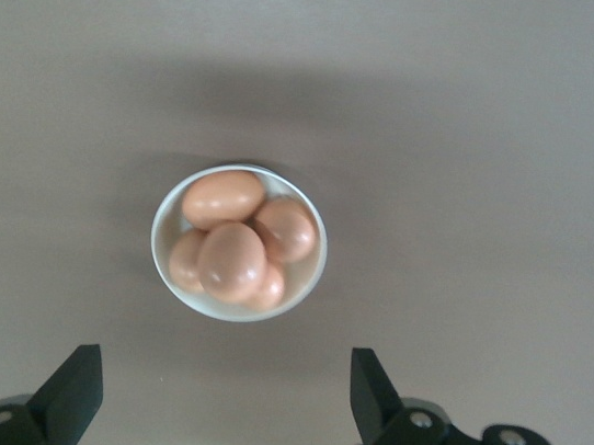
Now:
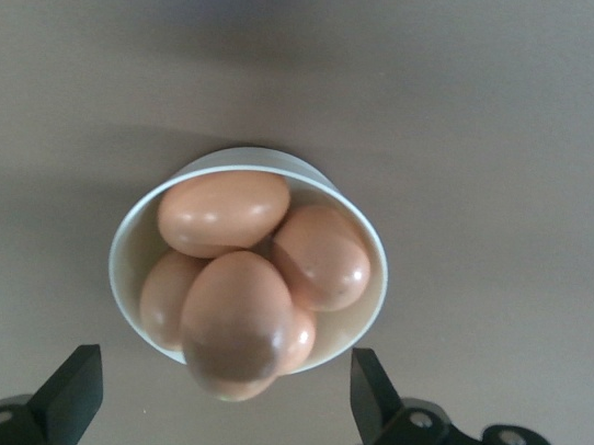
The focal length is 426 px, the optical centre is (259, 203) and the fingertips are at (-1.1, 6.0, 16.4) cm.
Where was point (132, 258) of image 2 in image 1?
[165, 232]
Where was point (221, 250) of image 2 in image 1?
[221, 224]
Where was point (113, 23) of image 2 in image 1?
[154, 94]
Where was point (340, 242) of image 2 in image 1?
[296, 216]
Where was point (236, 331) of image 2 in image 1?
[230, 266]
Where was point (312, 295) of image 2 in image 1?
[279, 250]
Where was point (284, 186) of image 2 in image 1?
[261, 183]
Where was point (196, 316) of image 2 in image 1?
[206, 258]
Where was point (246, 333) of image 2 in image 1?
[235, 269]
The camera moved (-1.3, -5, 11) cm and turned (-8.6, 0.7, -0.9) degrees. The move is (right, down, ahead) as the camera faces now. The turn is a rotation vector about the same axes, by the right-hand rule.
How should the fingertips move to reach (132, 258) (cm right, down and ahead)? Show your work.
Same point in image 1: (165, 232)
Lens distortion: small
With the camera's turn undone = (165, 232) rotated by (8.6, -0.7, 0.9) degrees = (159, 166)
Disparity in y = 166 - 258 = -92 px
Pixels from centre = 166 - 203 = -37 px
Depth = (focal length × move down - pixels from centre × move ahead) / disparity = (426 × (-5) - (-37) × 11) / (-92) = (-2130 - (-407)) / (-92) = -1723 / (-92) = 18.7 cm
Right of the camera = (x - centre x) × depth / focal length = (132 - 259) × 18.7 / 426 = -5.6 cm
Down from the camera = (y - centre y) × depth / focal length = (258 - 203) × 18.7 / 426 = 2.4 cm
Offset = (right, down, depth) - fingertips = (-5.6, 2.4, 18.7) - (-1.1, 6.0, 16.4) = (-4.5, -3.6, 2.3) cm
If I closed now, would that point be between the fingertips? no
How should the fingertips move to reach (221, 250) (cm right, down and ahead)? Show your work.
Same point in image 1: (221, 224)
Lens distortion: small
With the camera's turn undone = (221, 224) rotated by (8.6, -0.7, 0.9) degrees = (216, 159)
Disparity in y = 159 - 250 = -91 px
Pixels from centre = 159 - 203 = -44 px
Depth = (focal length × move down - pixels from centre × move ahead) / disparity = (426 × (-5) - (-44) × 11) / (-91) = (-2130 - (-484)) / (-91) = -1646 / (-91) = 18.1 cm
Right of the camera = (x - centre x) × depth / focal length = (221 - 259) × 18.1 / 426 = -1.6 cm
Down from the camera = (y - centre y) × depth / focal length = (250 - 203) × 18.1 / 426 = 2.0 cm
Offset = (right, down, depth) - fingertips = (-1.6, 2.0, 18.1) - (-1.1, 6.0, 16.4) = (-0.5, -4.0, 1.7) cm
If I closed now, would that point be between the fingertips? no
